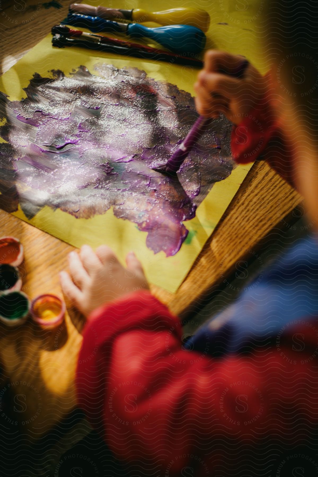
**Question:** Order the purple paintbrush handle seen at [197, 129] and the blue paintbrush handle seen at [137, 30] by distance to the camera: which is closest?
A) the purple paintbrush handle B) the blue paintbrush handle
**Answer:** A

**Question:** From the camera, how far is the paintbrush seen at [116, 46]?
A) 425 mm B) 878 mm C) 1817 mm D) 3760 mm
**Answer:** A

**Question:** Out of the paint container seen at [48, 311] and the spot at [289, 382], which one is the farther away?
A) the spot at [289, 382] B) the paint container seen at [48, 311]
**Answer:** B

